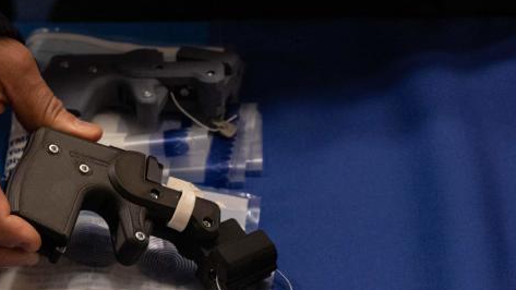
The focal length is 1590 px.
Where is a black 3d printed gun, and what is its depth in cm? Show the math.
Location: (131, 210)
Edge pixels: (20, 165), (275, 267)
Apparent span = √((275 - 20)² + (267 - 165)²) = 275 px
Real span ≈ 14.4 cm
Depth = focal length · real span / apparent span = 1590 · 14.4 / 275 = 83.3 cm
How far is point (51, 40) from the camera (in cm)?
99.9
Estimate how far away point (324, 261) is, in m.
0.863
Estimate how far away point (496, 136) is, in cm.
92.0
